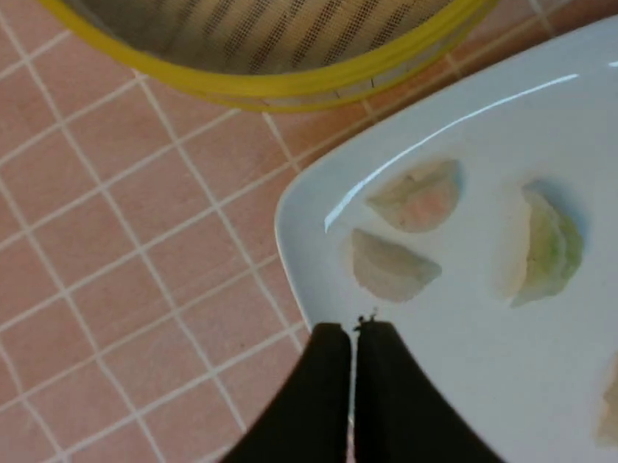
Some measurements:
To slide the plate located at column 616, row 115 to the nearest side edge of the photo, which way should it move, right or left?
right

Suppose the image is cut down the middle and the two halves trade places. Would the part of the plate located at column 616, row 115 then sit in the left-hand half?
yes

